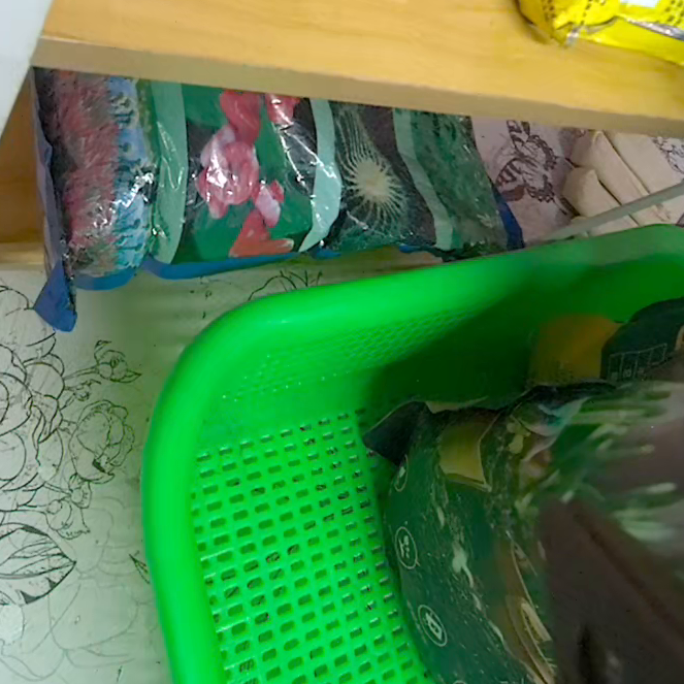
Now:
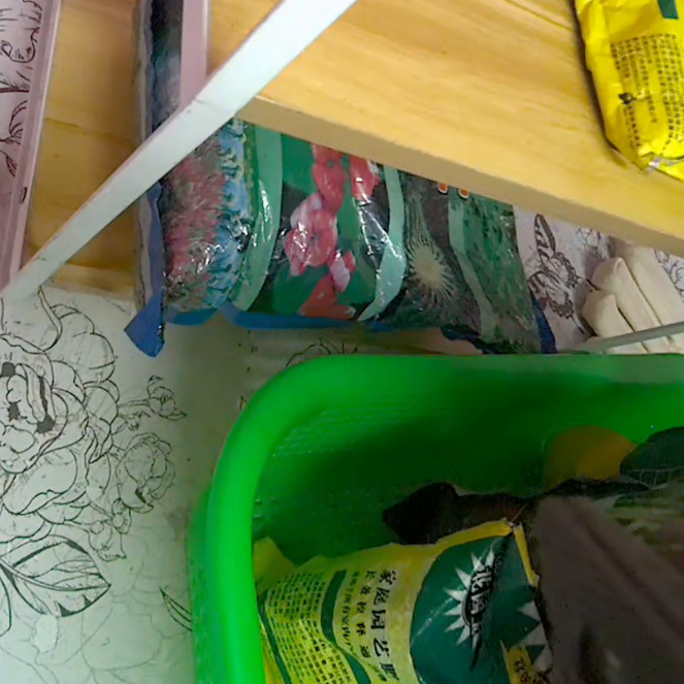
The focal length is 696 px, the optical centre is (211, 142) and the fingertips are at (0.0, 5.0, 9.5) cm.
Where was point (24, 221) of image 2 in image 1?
out of view
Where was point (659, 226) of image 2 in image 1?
[591, 103]
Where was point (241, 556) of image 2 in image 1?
[179, 522]
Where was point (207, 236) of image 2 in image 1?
[106, 193]
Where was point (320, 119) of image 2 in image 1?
[142, 51]
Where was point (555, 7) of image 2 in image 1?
out of view
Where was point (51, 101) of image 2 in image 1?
out of view
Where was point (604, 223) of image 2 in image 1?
[524, 111]
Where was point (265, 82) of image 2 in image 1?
[44, 17]
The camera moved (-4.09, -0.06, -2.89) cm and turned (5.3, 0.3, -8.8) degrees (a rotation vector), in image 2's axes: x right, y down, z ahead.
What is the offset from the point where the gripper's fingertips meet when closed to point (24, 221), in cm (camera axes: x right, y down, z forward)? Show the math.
Match in image 1: out of view, so can't triangulate
Depth by eye ≈ 31.5 cm
Right of the camera ≈ -8.5 cm
Down from the camera ≈ 3.3 cm
From the fingertips = (right, down, depth) - fingertips = (-8.5, 3.3, 31.5) - (0.0, 5.0, 9.5) = (-8.5, -1.7, 22.0) cm
Between the fingers? no
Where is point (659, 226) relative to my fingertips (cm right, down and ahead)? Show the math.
Match in image 1: (591, 103)
Lens distortion: small
Corrected for the turn = (591, 103) rotated by (-5.3, -0.3, 8.8) degrees = (584, 226)
Disparity in x = 584 - 659 = -75 px
Pixels from centre = 584 - 211 = 373 px
Depth = (focal length * move right - pixels from centre * move ahead) / disparity = (696 * (-4.09) - 373 * (-2.89)) / (-75) = (-2846.64 - (-1077.97)) / (-75) = -1768.67 / (-75) = 23.6 cm
Right of the camera ≈ 15.3 cm
Down from the camera ≈ 2.7 cm
From the fingertips = (right, down, depth) - fingertips = (15.3, 2.7, 23.6) - (0.0, 5.0, 9.5) = (15.3, -2.3, 14.1) cm
Between the fingers? no
